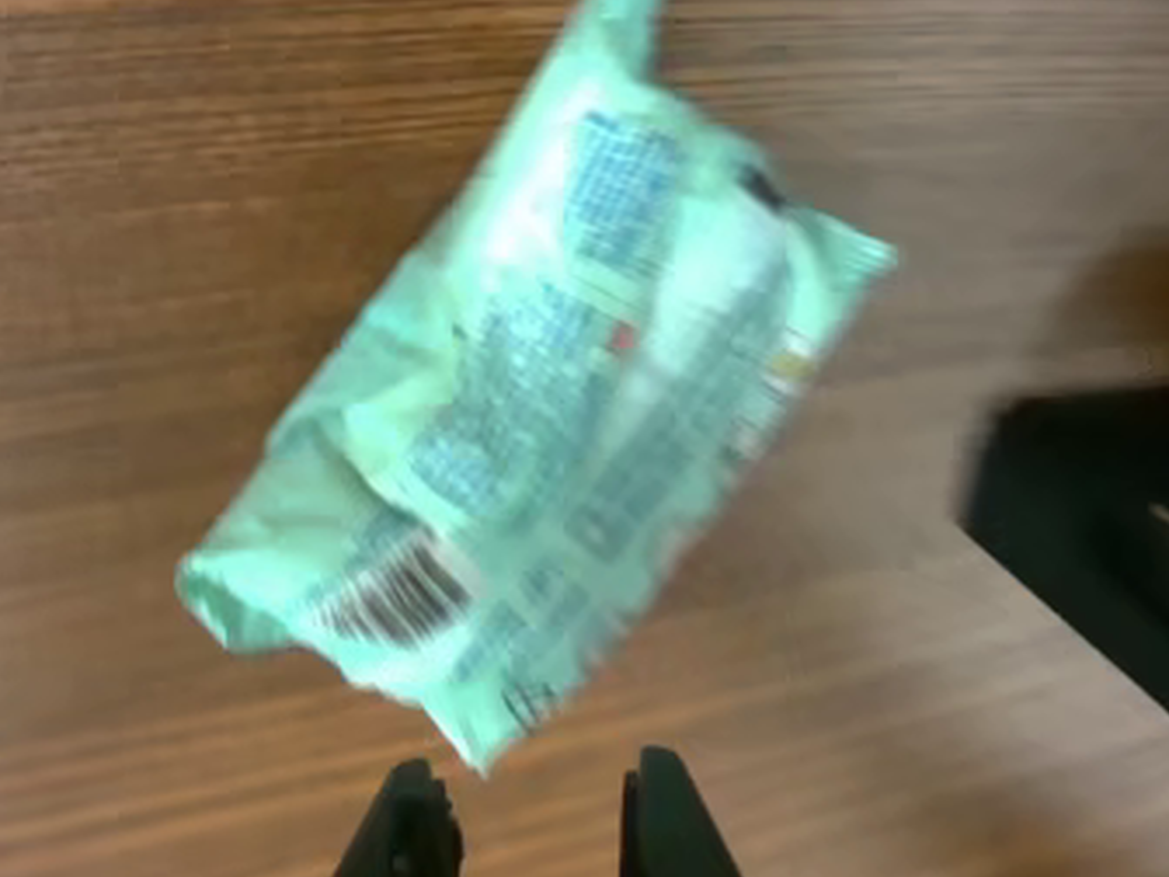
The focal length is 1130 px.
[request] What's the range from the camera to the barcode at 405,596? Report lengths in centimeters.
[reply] 17.6 cm.
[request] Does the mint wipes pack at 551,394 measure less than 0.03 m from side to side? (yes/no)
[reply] No.
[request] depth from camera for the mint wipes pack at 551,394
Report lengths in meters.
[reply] 0.178 m.
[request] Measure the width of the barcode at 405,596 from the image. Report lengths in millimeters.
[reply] 14 mm.
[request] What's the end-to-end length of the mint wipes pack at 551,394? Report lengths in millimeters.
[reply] 105 mm.
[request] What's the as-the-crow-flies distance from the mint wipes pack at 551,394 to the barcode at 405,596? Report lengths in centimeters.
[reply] 3.9 cm.
